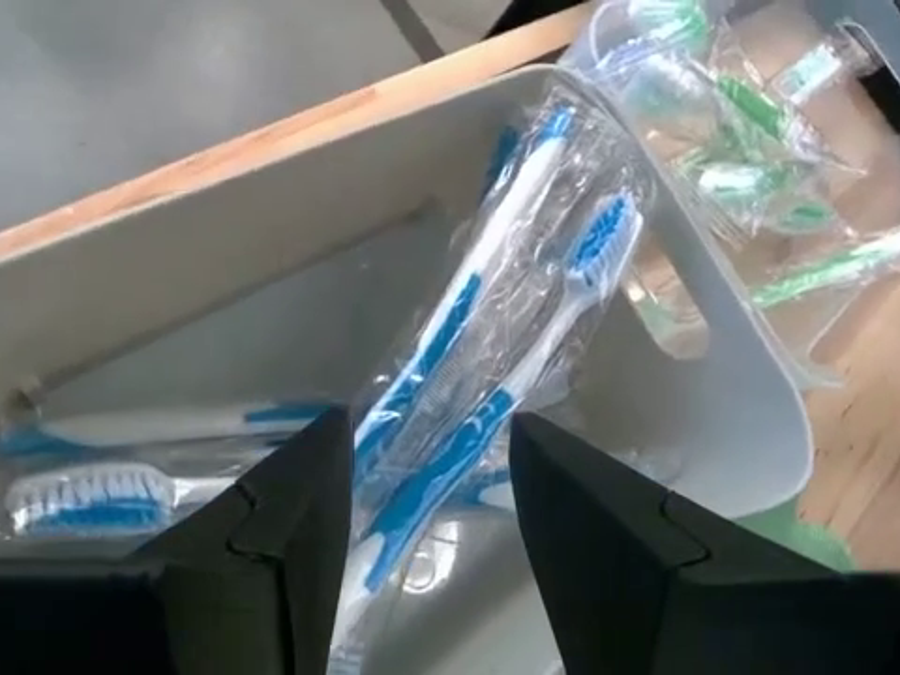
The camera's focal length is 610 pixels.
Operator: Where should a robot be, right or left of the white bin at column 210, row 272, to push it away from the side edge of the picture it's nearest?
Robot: Left.
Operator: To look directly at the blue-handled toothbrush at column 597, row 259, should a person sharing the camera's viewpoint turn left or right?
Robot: Right.
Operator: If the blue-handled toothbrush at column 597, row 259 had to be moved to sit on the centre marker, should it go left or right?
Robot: Left.
